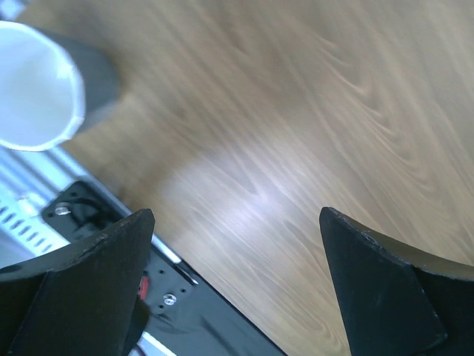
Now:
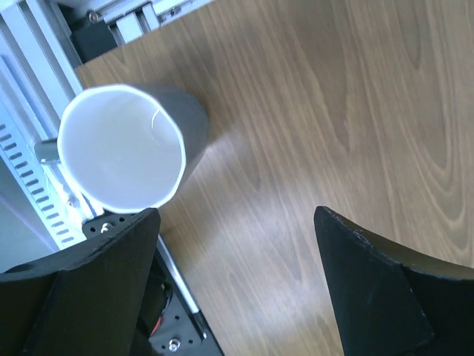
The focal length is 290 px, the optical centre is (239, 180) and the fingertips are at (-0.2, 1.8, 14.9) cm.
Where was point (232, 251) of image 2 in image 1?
[187, 189]
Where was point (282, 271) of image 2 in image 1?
[236, 189]
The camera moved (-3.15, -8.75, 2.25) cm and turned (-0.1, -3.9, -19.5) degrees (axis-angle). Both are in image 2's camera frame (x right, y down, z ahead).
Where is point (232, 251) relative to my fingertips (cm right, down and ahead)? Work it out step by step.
Match in image 1: (187, 189)
Lens distortion: small
Corrected for the turn = (187, 189) rotated by (0.1, 3.9, 19.5) degrees = (207, 174)
Shift in y = 174 - 251 = -77 px
Pixels from centre = 174 - 180 = -6 px
Depth = (focal length · move down - pixels from centre · move ahead) / shift = (290 · (-8.75) - (-6) · 2.25) / (-77) = (-2537.5 - (-13.5)) / (-77) = -2524 / (-77) = 32.8 cm
Right of the camera = (x - centre x) · depth / focal length = (232 - 239) · 32.8 / 290 = -0.8 cm
Down from the camera = (y - centre y) · depth / focal length = (251 - 180) · 32.8 / 290 = 8.0 cm
From the fingertips = (right, down, depth) - fingertips = (-0.8, 8.0, 32.8) - (-0.2, 1.8, 14.9) = (-0.6, 6.2, 17.9) cm
Between the fingers? no
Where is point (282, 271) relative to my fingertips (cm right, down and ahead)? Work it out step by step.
Match in image 1: (236, 189)
Lens distortion: small
Corrected for the turn = (236, 189) rotated by (0.1, 3.9, 19.5) degrees = (253, 190)
Shift in y = 190 - 271 = -81 px
Pixels from centre = 190 - 180 = 10 px
Depth = (focal length · move down - pixels from centre · move ahead) / shift = (290 · (-8.75) - 10 · 2.25) / (-81) = (-2537.5 - 22.5) / (-81) = -2560 / (-81) = 31.6 cm
Right of the camera = (x - centre x) · depth / focal length = (282 - 239) · 31.6 / 290 = 4.7 cm
Down from the camera = (y - centre y) · depth / focal length = (271 - 180) · 31.6 / 290 = 9.9 cm
From the fingertips = (right, down, depth) - fingertips = (4.7, 9.9, 31.6) - (-0.2, 1.8, 14.9) = (4.9, 8.1, 16.7) cm
Between the fingers? no
